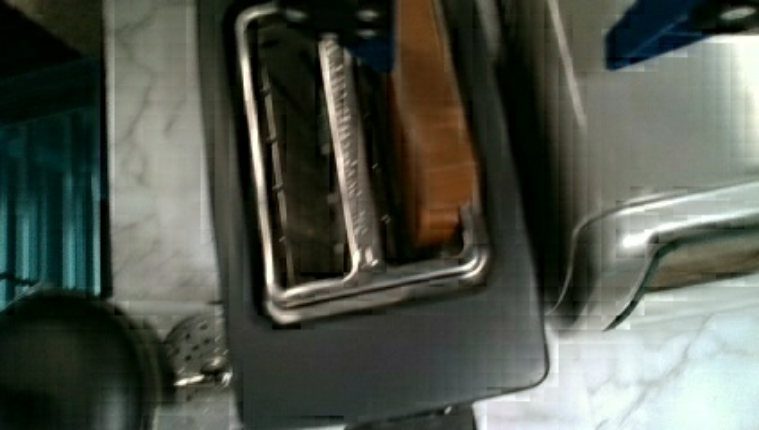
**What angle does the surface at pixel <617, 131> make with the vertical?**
81 deg

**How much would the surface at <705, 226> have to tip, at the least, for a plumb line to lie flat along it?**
65 deg

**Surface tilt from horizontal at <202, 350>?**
9 deg

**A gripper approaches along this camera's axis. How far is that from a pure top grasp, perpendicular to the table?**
15 deg

